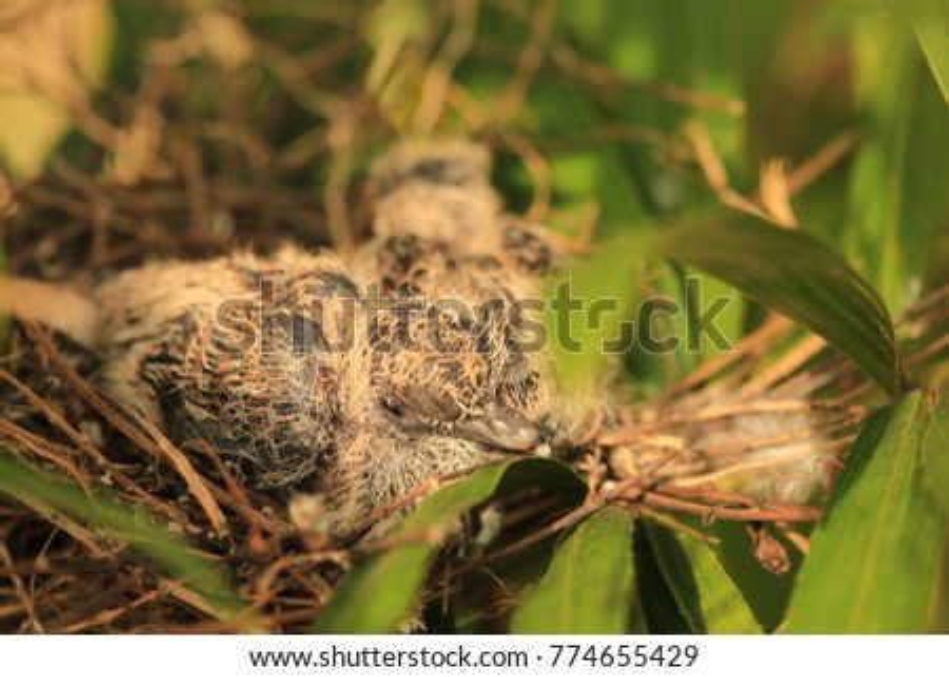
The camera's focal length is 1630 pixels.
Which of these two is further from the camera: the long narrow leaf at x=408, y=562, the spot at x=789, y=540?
The spot at x=789, y=540 sits farther back.
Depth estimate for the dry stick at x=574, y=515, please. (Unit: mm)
Around 261mm.
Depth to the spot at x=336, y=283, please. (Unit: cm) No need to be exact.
Maybe 29cm.
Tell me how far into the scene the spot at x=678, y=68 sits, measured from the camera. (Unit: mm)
It's about 360mm away.
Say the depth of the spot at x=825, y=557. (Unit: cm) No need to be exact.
Close to 24cm.
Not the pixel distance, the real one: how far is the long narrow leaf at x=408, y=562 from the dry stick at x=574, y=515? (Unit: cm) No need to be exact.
Estimated: 4cm.
